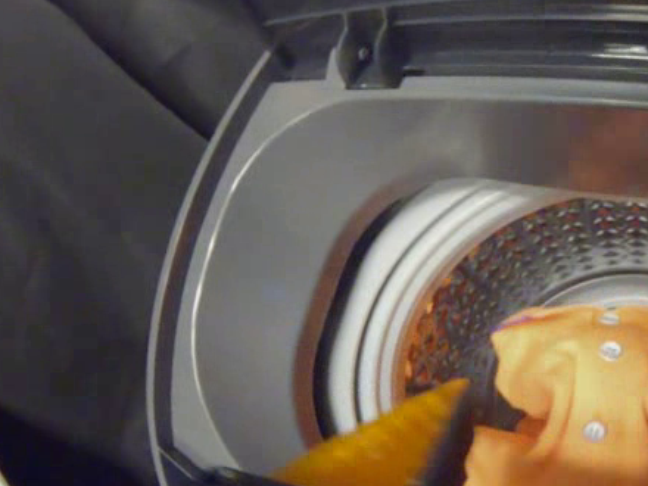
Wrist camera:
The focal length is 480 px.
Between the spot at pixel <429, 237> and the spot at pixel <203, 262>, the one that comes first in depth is the spot at pixel <203, 262>.
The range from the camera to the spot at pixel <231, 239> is 0.233 meters.
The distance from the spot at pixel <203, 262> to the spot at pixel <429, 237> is 0.126 meters.
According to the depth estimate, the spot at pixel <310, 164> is 0.237 meters from the camera.
